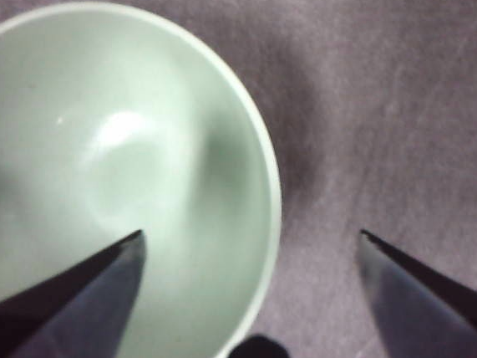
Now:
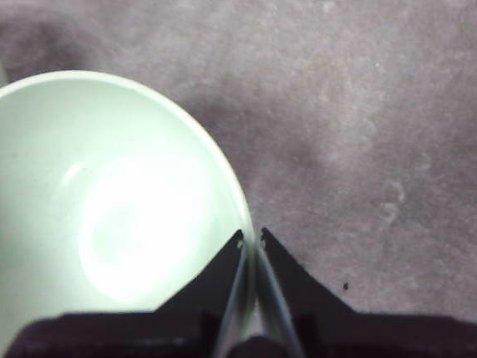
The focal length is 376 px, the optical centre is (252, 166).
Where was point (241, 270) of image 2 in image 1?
on the gripper
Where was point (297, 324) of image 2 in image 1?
on the gripper
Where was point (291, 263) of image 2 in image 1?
on the gripper
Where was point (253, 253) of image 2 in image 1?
on the gripper
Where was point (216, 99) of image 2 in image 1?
out of view
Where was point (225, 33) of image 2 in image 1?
out of view
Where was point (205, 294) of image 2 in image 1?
on the gripper
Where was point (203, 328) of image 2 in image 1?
on the gripper
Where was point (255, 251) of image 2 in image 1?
on the gripper
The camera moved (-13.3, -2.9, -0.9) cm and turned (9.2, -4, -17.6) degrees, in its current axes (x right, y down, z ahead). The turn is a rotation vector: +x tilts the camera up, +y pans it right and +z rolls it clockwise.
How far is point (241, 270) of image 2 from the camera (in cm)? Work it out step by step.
In image 1: it moves with the camera, so can't triangulate
Depth by eye: about 10.3 cm
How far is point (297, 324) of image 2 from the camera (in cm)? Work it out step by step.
In image 1: it moves with the camera, so can't triangulate
Depth by eye: about 7.1 cm
